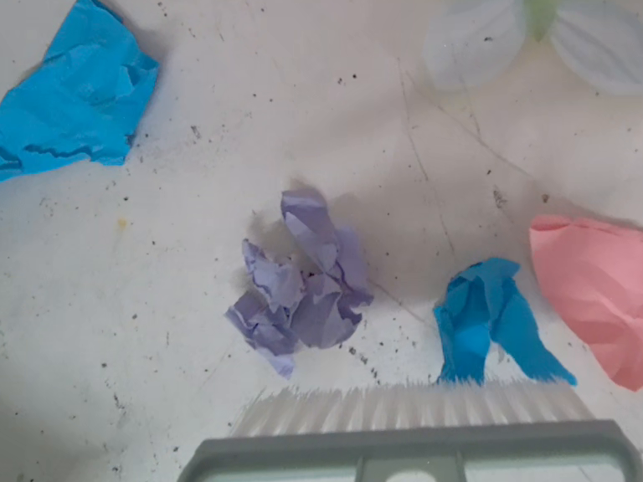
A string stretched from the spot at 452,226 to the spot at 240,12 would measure 12 centimetres.
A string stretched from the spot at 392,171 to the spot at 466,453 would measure 12 centimetres.
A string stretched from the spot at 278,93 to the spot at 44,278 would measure 12 centimetres.
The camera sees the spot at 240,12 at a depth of 23 centimetres.
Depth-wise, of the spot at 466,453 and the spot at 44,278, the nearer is the spot at 466,453.
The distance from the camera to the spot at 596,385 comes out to 20 centimetres.
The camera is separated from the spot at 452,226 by 21 centimetres.
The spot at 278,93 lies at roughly 23 centimetres from the camera.
